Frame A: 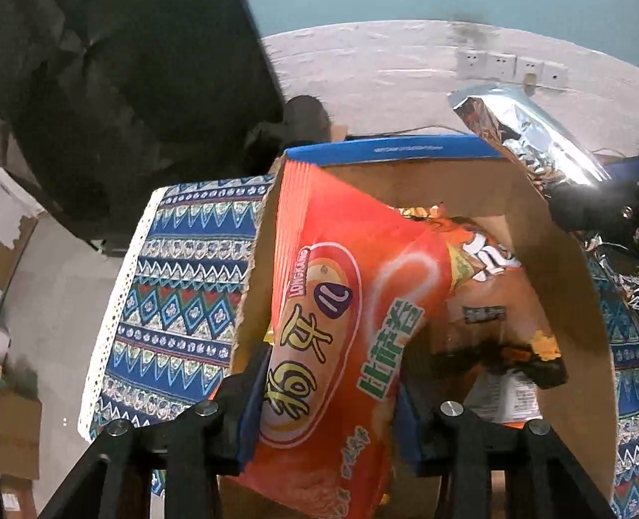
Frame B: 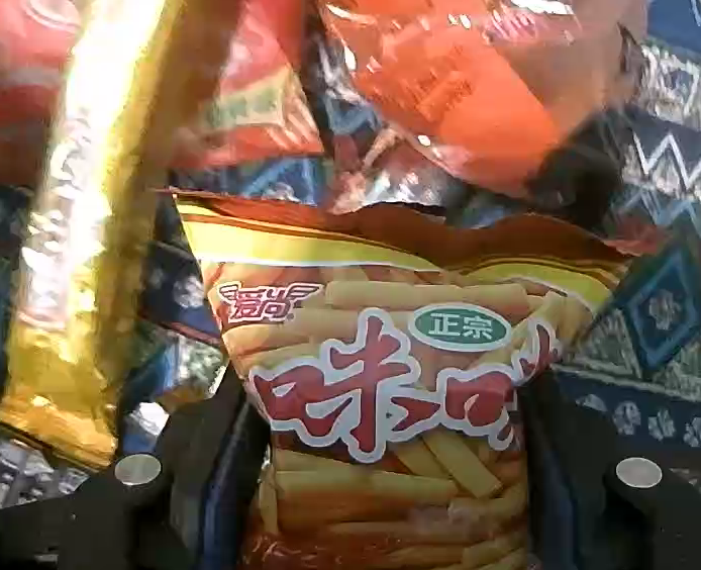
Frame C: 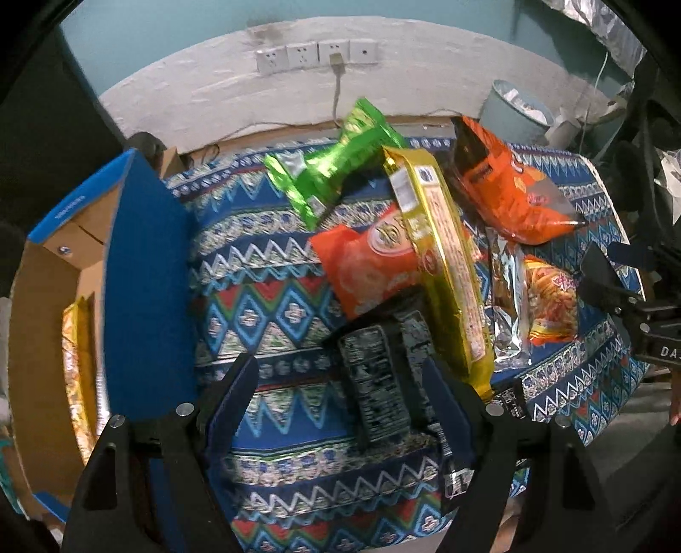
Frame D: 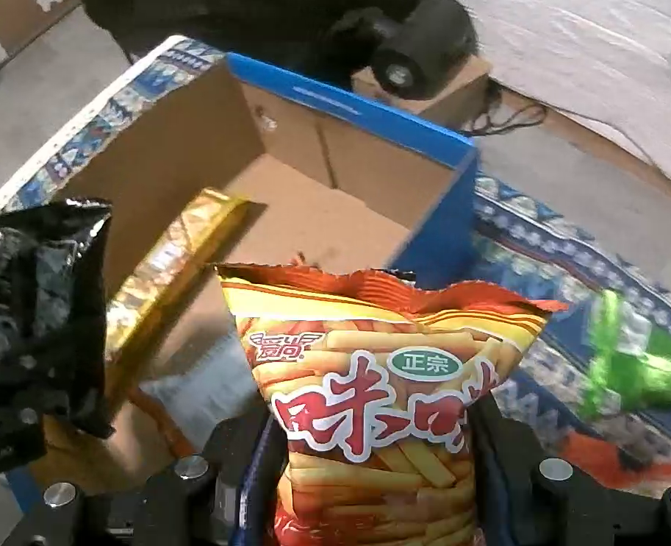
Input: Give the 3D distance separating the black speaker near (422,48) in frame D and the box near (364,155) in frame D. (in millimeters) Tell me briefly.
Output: Just about 534 mm.
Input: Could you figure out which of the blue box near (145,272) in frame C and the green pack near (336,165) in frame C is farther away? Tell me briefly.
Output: The more distant is the green pack.
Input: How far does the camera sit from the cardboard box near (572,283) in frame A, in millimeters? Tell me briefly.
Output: The cardboard box near (572,283) in frame A sits about 160 mm away.
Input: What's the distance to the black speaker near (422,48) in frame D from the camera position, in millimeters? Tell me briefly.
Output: 722 mm or so.
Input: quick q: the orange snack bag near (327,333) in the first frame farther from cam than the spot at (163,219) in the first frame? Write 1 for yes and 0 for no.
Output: 0
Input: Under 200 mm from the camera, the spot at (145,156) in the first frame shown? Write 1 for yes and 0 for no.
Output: 0
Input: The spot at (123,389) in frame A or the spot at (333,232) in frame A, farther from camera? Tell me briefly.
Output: It would be the spot at (123,389) in frame A.
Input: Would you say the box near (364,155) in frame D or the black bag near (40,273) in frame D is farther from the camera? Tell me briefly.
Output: Farther: the box
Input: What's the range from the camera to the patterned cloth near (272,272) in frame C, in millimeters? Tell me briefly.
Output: That's 212 mm.
